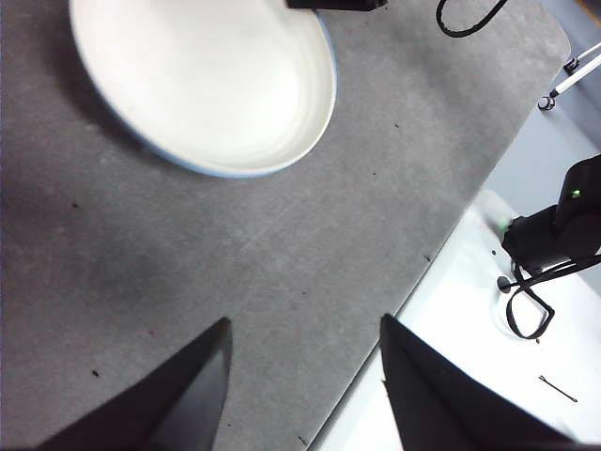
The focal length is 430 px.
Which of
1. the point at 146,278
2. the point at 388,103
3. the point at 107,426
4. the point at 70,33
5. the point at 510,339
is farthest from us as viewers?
the point at 388,103

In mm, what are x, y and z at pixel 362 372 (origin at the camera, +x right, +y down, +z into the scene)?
(47, 128, 372)

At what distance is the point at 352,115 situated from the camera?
47.7 centimetres

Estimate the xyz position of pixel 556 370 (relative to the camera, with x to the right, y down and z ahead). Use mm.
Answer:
(274, 159, 472)

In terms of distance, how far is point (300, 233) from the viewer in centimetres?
39.4

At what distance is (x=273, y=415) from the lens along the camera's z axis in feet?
1.073

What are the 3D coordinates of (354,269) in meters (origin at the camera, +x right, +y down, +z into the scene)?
(0.045, 0.041, 0.406)

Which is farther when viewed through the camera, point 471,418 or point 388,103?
point 388,103

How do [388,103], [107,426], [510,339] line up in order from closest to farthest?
[107,426]
[510,339]
[388,103]

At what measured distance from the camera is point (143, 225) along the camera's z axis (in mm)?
333

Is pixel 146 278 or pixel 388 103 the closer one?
pixel 146 278

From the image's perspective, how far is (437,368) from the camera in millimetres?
88

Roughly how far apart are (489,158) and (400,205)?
176 mm

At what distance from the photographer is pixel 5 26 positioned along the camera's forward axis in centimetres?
34.0

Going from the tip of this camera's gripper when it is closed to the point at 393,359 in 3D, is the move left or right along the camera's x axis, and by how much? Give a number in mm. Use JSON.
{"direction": "right", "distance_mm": 20}

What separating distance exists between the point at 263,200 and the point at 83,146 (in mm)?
150

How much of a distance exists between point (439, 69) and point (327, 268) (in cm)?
34.8

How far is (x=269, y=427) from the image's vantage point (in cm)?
32.3

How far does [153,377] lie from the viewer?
8.8cm

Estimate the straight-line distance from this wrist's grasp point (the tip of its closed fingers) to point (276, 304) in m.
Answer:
0.240

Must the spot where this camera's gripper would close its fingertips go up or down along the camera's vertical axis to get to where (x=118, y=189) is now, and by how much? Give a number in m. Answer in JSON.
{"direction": "up", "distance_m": 0.058}

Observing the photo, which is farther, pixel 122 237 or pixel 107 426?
pixel 122 237

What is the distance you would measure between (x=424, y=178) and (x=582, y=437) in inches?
12.83

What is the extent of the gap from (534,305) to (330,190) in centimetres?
27.8

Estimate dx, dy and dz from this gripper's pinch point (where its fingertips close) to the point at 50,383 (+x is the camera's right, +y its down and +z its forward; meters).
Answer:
(-0.165, 0.071, 0.149)

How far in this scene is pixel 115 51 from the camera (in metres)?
0.343

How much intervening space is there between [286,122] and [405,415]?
359 millimetres
